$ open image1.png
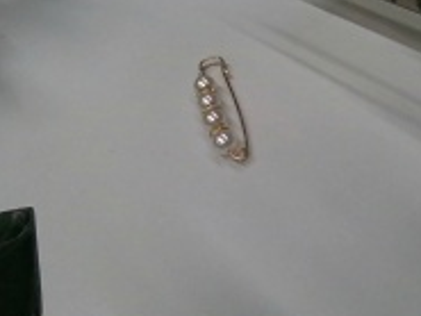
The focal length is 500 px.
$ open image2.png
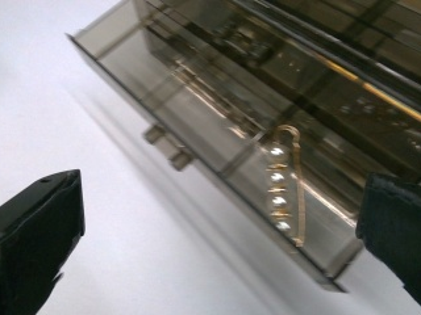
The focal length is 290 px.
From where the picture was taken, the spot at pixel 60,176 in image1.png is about 9.9in away.
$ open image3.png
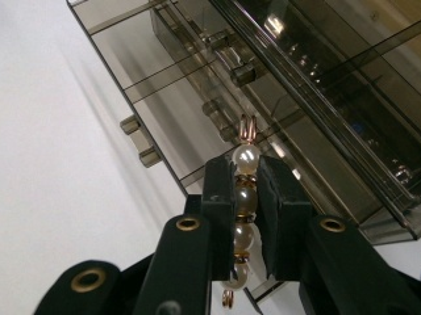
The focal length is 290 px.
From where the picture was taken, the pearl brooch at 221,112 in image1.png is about 9.8in away.
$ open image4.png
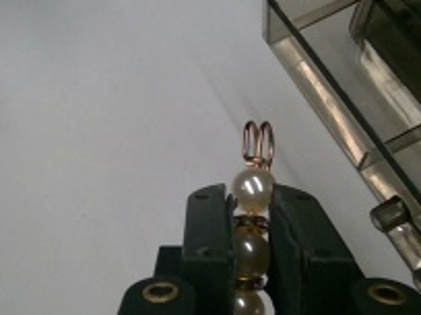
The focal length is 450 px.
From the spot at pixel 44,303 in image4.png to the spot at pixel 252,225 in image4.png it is 5.8in.
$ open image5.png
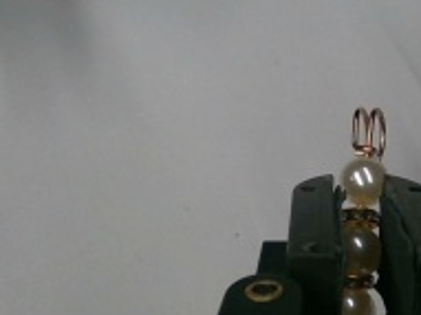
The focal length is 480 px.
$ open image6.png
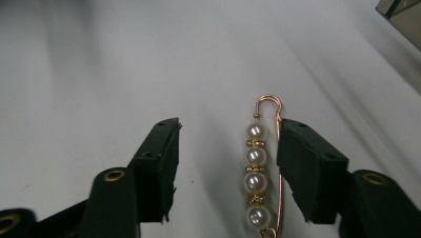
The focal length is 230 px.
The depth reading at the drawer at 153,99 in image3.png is 9.6in.
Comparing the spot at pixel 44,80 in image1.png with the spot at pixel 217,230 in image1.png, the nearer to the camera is the spot at pixel 217,230 in image1.png.
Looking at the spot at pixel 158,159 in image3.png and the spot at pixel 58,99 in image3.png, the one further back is the spot at pixel 58,99 in image3.png.
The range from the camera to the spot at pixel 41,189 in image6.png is 5.6in.
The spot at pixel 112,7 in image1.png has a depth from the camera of 13.4in.
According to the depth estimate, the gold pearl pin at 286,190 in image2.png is 8.1in from the camera.
